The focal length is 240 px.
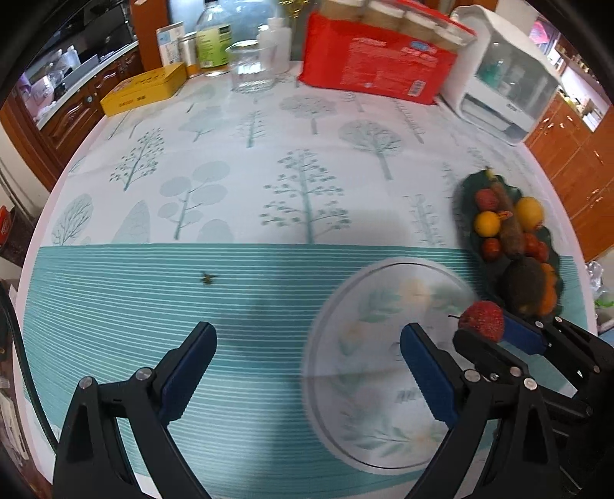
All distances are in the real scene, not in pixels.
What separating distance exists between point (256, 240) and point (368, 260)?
101 millimetres

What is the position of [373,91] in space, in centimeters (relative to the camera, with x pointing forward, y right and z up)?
(34.2, 12.6, 31.3)

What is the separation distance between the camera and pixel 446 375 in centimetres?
6.7

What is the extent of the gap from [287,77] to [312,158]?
26.0 cm

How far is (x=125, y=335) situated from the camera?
0.16 m

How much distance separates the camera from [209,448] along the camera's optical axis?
0.427ft

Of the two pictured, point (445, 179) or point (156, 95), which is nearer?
point (445, 179)

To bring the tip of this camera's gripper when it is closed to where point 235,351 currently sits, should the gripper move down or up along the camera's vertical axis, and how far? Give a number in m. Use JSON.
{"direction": "down", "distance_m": 0.035}

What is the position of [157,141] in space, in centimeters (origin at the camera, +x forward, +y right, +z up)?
(25.8, -21.1, 17.0)

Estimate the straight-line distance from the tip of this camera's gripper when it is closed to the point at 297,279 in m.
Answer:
0.07

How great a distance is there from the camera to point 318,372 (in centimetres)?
16.6

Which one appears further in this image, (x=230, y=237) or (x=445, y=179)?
(x=445, y=179)

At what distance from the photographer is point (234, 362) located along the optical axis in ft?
0.53

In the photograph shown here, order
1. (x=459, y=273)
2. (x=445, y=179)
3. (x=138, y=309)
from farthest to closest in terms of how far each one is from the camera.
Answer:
(x=445, y=179) → (x=459, y=273) → (x=138, y=309)

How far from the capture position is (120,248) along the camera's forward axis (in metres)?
0.19

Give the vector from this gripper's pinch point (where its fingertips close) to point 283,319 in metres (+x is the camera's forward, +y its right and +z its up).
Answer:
(0.050, -0.017, -0.011)

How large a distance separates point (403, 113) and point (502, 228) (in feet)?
0.85

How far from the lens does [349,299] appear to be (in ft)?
0.63

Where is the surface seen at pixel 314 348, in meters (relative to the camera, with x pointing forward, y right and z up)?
(0.173, 0.007, -0.068)

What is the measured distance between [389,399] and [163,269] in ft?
0.74

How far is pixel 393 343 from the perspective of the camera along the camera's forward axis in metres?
0.18

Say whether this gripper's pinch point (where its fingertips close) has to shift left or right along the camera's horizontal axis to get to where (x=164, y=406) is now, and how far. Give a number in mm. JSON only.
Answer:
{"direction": "left", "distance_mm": 47}

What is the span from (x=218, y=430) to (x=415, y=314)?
0.629 feet

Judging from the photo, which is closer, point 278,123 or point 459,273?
point 459,273

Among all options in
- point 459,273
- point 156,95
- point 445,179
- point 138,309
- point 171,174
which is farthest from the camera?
point 156,95

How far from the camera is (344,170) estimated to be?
0.823ft

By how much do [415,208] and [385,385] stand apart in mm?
185
